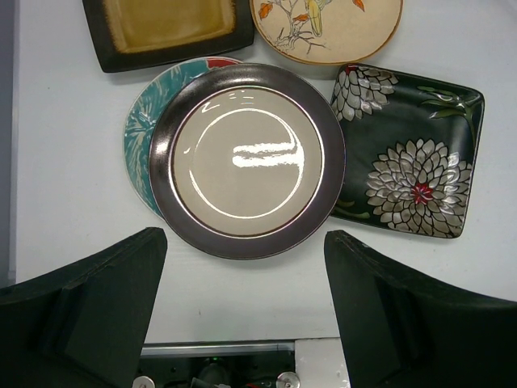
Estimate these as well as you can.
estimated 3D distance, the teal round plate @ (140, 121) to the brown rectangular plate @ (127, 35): 0.115 metres
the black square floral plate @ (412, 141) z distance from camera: 0.400 metres
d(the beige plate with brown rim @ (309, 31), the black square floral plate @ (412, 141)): 0.193 metres
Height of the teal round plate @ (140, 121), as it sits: 0.025 metres
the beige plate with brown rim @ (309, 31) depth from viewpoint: 0.403 metres
